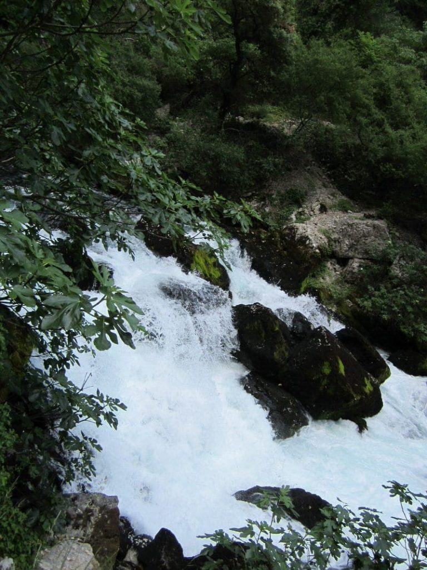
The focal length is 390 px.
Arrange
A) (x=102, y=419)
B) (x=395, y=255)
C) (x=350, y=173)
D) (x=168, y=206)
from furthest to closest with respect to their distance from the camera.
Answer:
(x=350, y=173) → (x=395, y=255) → (x=102, y=419) → (x=168, y=206)

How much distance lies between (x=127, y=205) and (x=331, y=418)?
17.3 feet

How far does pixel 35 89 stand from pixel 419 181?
1235 cm

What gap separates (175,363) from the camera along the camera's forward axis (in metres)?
6.11

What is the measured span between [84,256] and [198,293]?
4269 mm

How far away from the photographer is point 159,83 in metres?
15.3

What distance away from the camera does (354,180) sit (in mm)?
13469

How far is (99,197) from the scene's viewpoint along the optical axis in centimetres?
281

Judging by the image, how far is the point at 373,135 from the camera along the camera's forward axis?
13219 mm

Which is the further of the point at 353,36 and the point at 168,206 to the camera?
the point at 353,36

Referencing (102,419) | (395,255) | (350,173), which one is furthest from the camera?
(350,173)

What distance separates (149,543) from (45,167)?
10.8 ft

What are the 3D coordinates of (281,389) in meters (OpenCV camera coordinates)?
(1.15, 1.76, 6.57)

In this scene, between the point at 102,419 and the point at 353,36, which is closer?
the point at 102,419

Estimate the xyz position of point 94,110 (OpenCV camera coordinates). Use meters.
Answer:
(-0.86, -1.27, 2.84)

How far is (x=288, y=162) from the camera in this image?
45.2 ft

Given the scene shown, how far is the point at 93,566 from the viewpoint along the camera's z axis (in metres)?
2.79

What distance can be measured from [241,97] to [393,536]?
44.9 ft

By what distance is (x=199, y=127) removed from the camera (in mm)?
13461

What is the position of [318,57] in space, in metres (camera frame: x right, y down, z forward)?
(3.17, -6.87, 11.80)

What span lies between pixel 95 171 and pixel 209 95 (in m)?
12.7

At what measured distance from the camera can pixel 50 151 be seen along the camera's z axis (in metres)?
3.02

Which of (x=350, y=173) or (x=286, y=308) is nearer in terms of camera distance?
(x=286, y=308)
